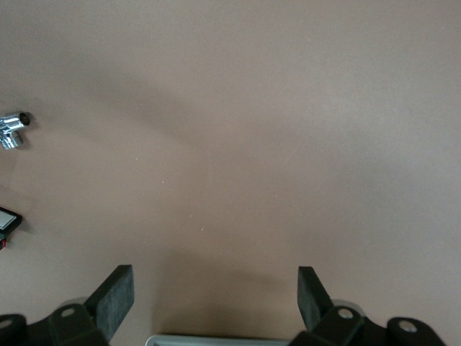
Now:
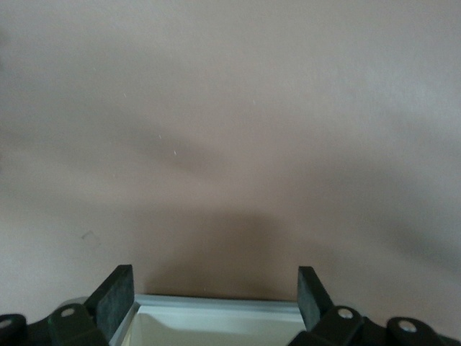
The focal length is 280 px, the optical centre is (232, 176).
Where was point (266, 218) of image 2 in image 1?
[274, 279]
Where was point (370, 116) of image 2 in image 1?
[368, 210]
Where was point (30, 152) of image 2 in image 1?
[66, 219]
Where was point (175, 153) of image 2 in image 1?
[202, 228]
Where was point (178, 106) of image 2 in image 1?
[210, 193]
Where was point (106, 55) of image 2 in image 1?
[149, 148]
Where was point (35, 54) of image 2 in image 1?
[81, 142]
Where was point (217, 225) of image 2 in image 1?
[231, 283]
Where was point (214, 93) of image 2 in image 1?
[242, 185]
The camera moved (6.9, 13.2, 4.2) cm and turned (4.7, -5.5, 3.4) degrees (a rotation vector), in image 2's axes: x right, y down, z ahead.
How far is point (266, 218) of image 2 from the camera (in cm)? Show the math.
Same point in image 1: (274, 279)
Lens distortion: small
With the camera's turn undone = (274, 279) rotated by (-4.7, 5.5, -3.4) degrees = (311, 305)
Shift in y = 305 − 218 = 87 px
Pixels from centre = 305 − 176 = 129 px
Depth = (focal length × move down − pixels from centre × move ahead) ÷ shift = (280 × 13.2 − 129 × 4.2) ÷ 87 = (3696 − 541.8) ÷ 87 = 3154.2 ÷ 87 = 36.3 cm
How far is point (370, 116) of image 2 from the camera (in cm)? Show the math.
Same point in image 1: (368, 210)
Lens distortion: small
With the camera's turn undone = (368, 210) rotated by (-4.7, 5.5, -3.4) degrees = (408, 227)
Shift in y = 227 − 116 = 111 px
Pixels from centre = 227 − 176 = 51 px
Depth = (focal length × move down − pixels from centre × move ahead) ÷ shift = (280 × 13.2 − 51 × 4.2) ÷ 111 = (3696 − 214.2) ÷ 111 = 3481.8 ÷ 111 = 31.4 cm
